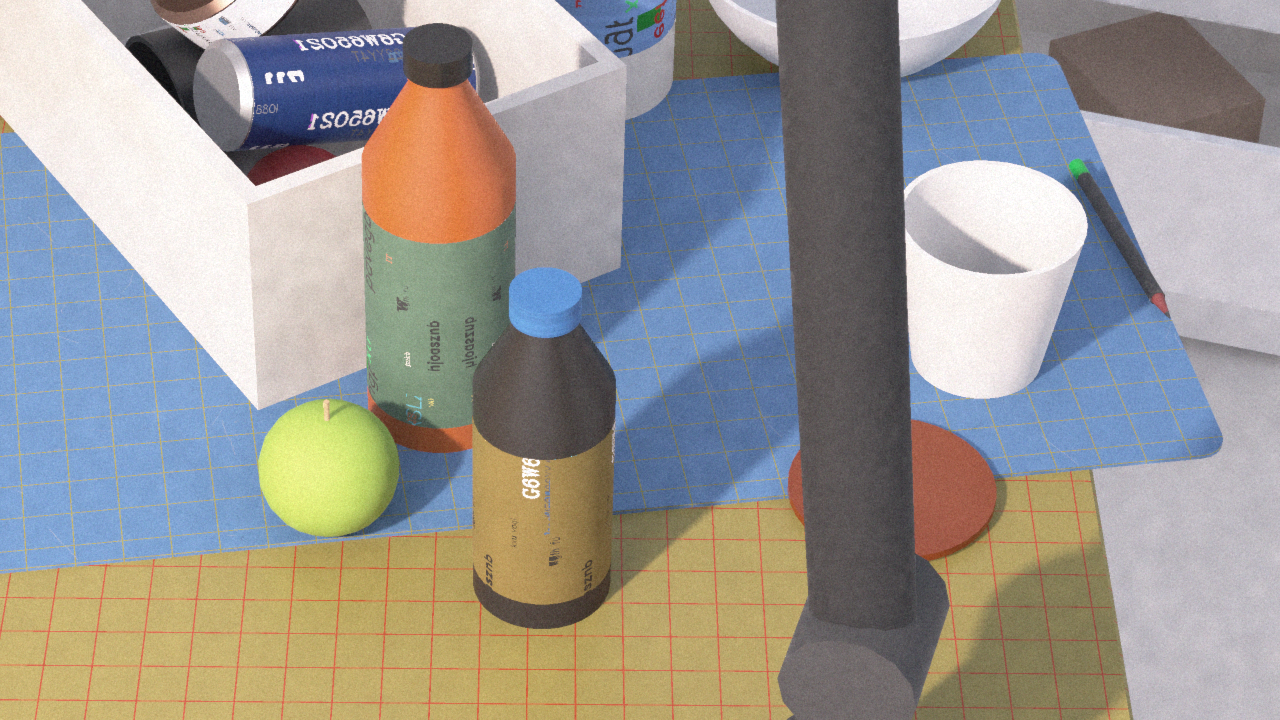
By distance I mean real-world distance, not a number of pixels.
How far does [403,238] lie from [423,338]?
0.180 feet

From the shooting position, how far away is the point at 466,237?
5.186 ft

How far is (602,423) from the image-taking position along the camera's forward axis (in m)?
1.517

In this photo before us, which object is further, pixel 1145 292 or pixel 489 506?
pixel 1145 292

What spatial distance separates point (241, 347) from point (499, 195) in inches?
6.44

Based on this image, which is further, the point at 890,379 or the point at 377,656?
the point at 377,656

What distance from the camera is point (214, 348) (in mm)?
1698

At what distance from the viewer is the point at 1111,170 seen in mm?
2833

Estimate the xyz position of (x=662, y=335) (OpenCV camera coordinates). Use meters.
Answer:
(0.011, -0.012, 1.726)

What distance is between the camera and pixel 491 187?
1.574 m

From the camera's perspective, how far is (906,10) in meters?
1.929

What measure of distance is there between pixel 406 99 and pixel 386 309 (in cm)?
10.4

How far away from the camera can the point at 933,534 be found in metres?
1.620

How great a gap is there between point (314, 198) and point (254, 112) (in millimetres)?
95

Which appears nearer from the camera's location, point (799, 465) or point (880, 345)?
point (880, 345)

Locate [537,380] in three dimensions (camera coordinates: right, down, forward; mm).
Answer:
(-42, 8, 1498)

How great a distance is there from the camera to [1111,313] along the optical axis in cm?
174.8
